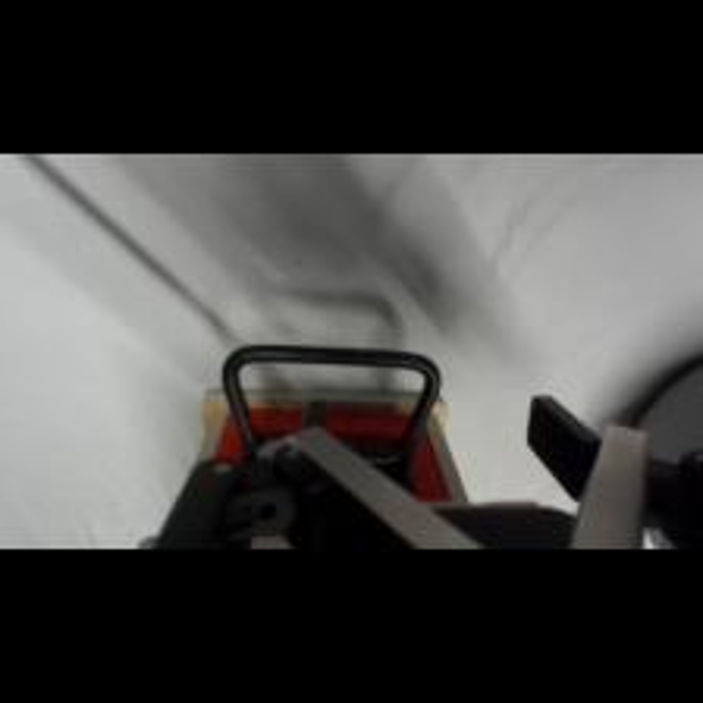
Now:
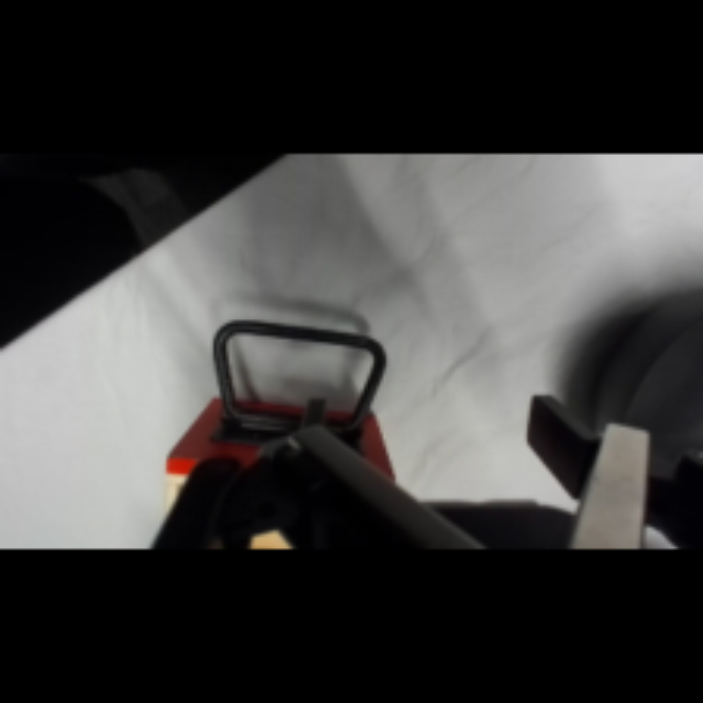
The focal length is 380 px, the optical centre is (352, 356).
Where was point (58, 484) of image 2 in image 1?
[14, 341]
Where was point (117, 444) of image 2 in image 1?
[69, 269]
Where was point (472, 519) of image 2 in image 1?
on the gripper
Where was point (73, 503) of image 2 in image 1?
[44, 365]
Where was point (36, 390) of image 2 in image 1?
out of view
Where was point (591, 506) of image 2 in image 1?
on the gripper
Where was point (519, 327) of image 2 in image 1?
out of view
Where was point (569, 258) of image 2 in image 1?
out of view
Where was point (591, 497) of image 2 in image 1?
on the gripper
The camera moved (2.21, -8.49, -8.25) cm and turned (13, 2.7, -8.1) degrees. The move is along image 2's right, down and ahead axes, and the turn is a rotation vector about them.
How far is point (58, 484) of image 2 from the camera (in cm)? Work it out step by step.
Same point in image 1: (14, 341)
Lens distortion: small
Corrected for the turn = (14, 341) rotated by (-13, -2.7, 8.1) degrees = (-21, 377)
Parallax in y = 377 - 484 = -107 px
Pixels from centre = 377 - 356 = 21 px
Depth = (focal length * move down - pixels from centre * move ahead) / parallax = (380 * (-8.49) - 21 * (-8.25)) / (-107) = (-3226.2 - (-173.25)) / (-107) = -3052.95 / (-107) = 28.5 cm
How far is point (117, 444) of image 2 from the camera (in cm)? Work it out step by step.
Same point in image 1: (69, 269)
Lens distortion: small
Corrected for the turn = (69, 269) rotated by (-13, -2.7, 8.1) degrees = (61, 315)
Parallax in y = 315 - 444 = -129 px
Pixels from centre = 315 - 356 = -41 px
Depth = (focal length * move down - pixels from centre * move ahead) / parallax = (380 * (-8.49) - (-41) * (-8.25)) / (-129) = (-3226.2 - 338.25) / (-129) = -3564.45 / (-129) = 27.6 cm
